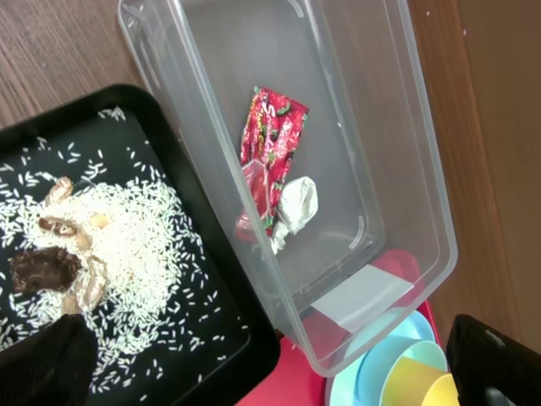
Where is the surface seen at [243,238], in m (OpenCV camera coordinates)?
(-0.020, 0.026, 0.274)

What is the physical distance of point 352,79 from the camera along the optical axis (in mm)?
363

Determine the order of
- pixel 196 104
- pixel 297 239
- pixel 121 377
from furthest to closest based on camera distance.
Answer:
1. pixel 297 239
2. pixel 121 377
3. pixel 196 104

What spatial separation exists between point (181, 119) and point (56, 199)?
0.107m

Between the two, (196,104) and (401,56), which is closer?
(196,104)

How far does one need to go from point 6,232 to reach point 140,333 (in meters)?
0.127

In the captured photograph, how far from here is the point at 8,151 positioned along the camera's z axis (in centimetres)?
25.1

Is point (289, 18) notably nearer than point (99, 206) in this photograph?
No

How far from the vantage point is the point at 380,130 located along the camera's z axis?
360 mm

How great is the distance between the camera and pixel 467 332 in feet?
0.280

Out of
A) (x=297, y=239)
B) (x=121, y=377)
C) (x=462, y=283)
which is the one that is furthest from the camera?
(x=462, y=283)

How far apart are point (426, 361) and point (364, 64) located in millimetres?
332

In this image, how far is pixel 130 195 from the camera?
0.958 ft

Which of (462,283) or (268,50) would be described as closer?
(268,50)

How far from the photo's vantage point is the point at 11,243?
0.839ft

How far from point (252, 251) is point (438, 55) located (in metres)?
0.380

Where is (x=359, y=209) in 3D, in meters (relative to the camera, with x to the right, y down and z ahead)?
(0.102, 0.008, 0.421)

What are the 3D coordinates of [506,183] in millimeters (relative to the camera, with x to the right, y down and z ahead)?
(357, -29, 552)

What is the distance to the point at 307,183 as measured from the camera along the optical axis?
34.2 centimetres

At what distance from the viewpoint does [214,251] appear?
32.4cm

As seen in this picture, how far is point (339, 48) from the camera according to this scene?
360 millimetres

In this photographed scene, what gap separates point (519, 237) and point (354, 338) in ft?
1.415

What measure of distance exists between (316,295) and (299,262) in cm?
3.9
